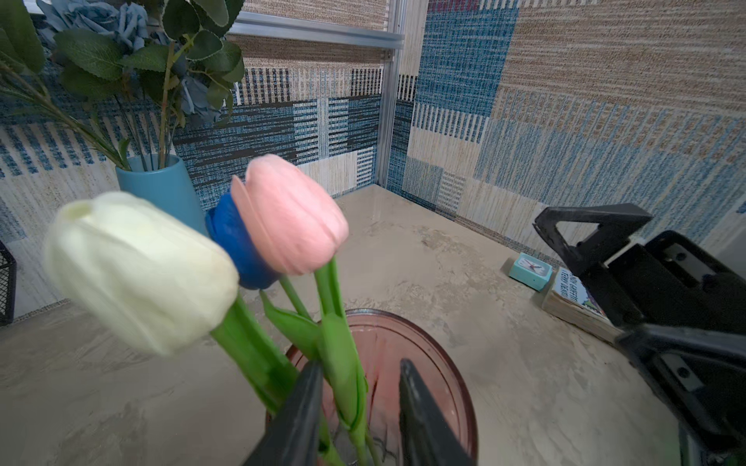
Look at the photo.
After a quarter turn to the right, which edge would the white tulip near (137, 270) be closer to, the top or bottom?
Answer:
top
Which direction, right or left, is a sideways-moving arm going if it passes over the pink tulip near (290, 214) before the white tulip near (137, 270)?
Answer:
left
